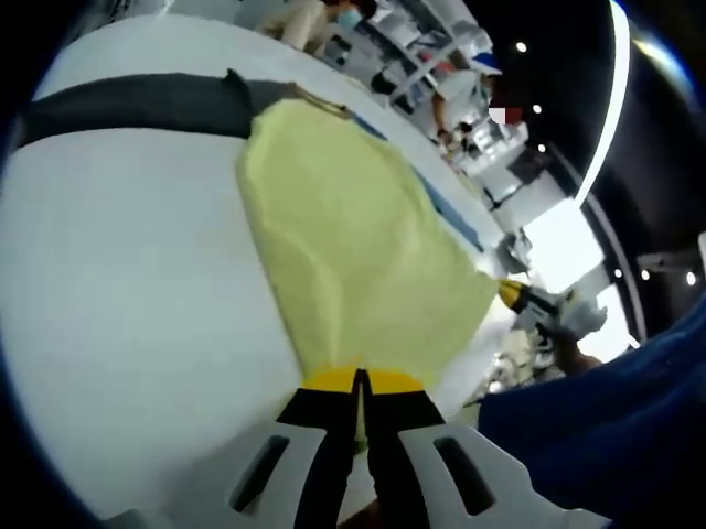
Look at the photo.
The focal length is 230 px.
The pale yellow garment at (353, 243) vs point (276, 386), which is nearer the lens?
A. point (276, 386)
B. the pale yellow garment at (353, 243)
A. point (276, 386)
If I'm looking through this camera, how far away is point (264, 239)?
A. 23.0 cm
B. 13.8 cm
B. 13.8 cm
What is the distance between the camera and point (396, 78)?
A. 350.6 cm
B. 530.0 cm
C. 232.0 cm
C. 232.0 cm
